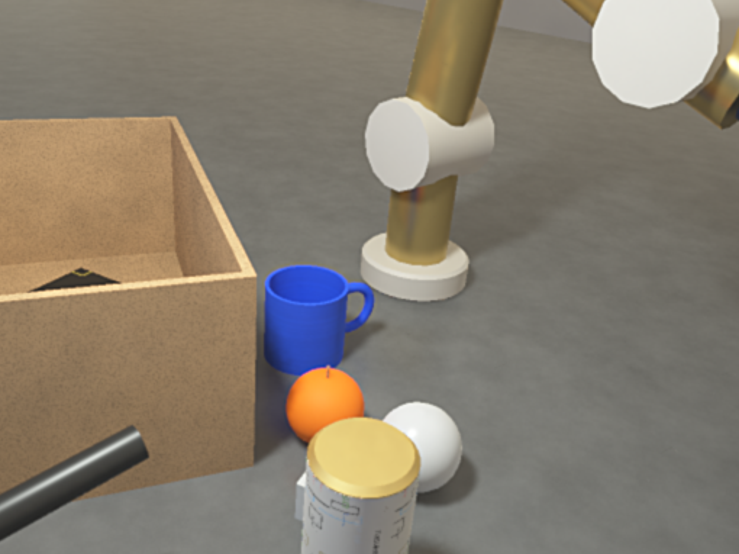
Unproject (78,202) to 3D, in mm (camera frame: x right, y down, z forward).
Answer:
(-332, -85, 811)

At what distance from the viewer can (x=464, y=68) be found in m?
0.72

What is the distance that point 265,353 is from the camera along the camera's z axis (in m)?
0.69

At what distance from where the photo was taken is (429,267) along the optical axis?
0.83 m

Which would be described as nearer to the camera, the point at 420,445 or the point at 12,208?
the point at 420,445

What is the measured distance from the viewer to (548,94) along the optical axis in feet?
6.15

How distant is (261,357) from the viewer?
70.1 cm

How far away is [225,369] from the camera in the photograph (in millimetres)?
515

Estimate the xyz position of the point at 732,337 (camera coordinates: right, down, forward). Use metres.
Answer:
(0.411, 0.068, 0.816)

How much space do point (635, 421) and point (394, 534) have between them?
0.34m

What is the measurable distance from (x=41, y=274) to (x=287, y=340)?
0.33 m

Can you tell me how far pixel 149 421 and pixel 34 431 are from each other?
2.97 inches

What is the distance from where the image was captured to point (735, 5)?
1.683 feet

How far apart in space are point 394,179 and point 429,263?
11.3 cm

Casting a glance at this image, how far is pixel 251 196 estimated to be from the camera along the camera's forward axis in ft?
3.51

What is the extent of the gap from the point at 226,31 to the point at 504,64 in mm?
919

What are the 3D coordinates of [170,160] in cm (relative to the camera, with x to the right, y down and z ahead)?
(-23.2, -13.6, 82.7)

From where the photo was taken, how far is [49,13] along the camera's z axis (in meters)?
2.37

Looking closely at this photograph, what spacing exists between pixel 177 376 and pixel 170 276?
0.34m
